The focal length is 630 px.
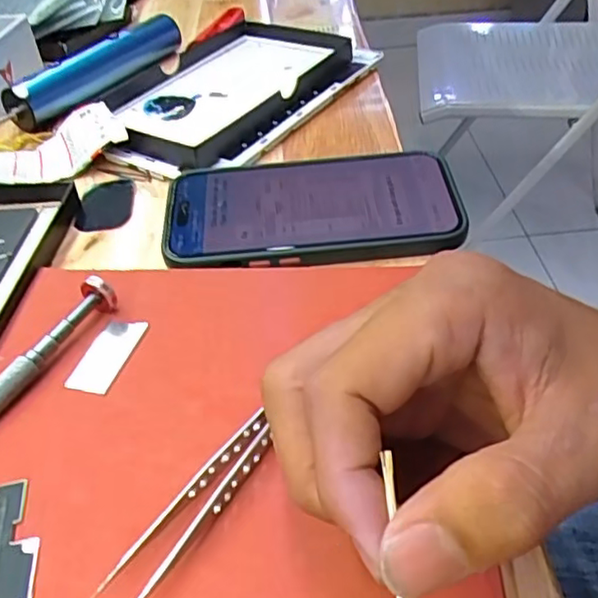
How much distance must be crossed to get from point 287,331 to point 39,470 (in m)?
0.107

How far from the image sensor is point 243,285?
0.956ft

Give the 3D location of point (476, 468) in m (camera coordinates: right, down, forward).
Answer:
(0.039, 0.038, 0.141)

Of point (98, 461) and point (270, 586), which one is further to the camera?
point (98, 461)

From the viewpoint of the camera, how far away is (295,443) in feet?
0.553

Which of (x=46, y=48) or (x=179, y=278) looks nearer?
(x=179, y=278)

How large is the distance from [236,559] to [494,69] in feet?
3.725

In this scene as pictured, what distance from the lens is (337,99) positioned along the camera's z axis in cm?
42.5

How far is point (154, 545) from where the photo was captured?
199 millimetres

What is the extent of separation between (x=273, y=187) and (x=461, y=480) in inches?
8.67

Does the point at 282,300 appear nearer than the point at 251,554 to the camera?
No

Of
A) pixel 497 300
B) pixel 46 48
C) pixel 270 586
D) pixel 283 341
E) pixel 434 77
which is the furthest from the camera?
pixel 434 77

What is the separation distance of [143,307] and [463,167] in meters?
1.433

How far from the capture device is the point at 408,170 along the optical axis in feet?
1.109

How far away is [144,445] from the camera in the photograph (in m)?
0.229

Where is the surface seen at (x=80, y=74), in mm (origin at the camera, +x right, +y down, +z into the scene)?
(-145, -149, 421)

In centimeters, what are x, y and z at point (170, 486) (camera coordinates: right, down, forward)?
(-4.3, 6.3, 21.5)

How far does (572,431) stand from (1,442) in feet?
0.633

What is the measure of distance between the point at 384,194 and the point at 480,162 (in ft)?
4.514

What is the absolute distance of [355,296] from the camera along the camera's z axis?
0.280m

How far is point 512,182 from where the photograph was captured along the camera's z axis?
173.9cm

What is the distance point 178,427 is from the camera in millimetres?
234

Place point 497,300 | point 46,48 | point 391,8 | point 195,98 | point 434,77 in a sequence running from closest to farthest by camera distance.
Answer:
point 497,300, point 195,98, point 46,48, point 434,77, point 391,8
